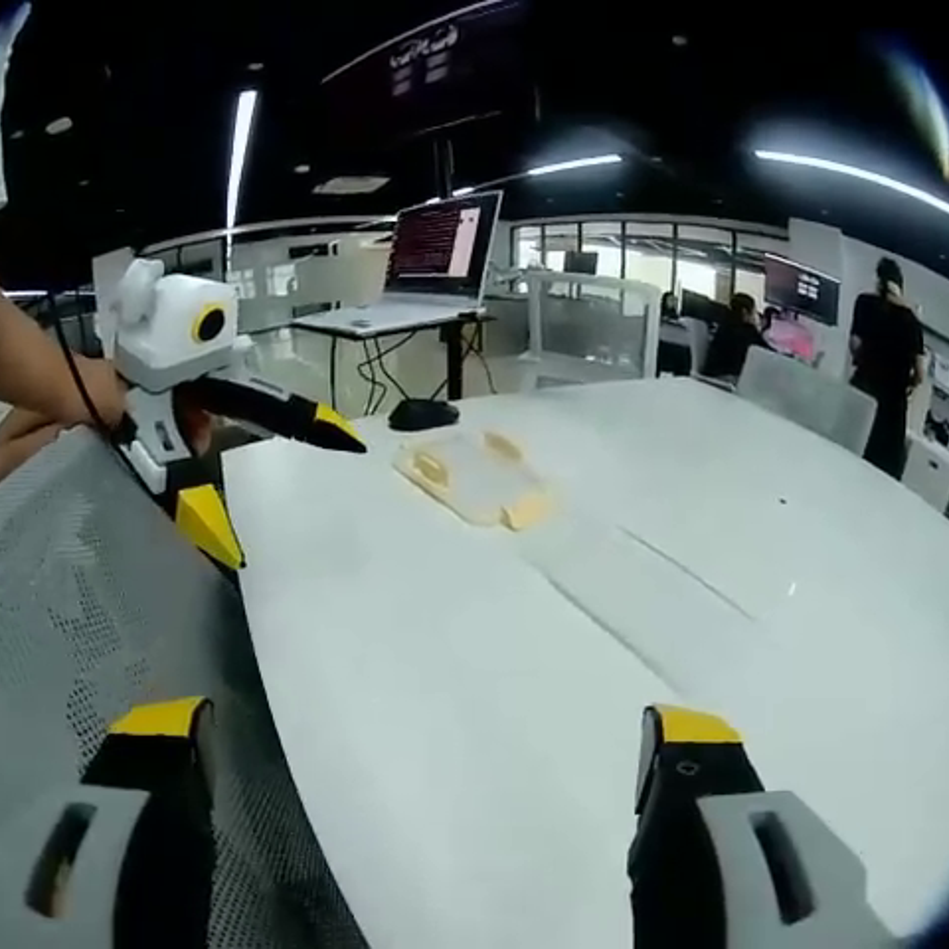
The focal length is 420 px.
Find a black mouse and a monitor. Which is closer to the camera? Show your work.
Black mouse: at (414, 414), depth ≈ 56.7 cm
Monitor: at (441, 246), depth ≈ 72.1 cm
Compare the depths: 56.7 < 72.1
Closer to the camera: black mouse
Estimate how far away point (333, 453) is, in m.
0.515
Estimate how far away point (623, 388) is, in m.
0.756
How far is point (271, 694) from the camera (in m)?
0.219
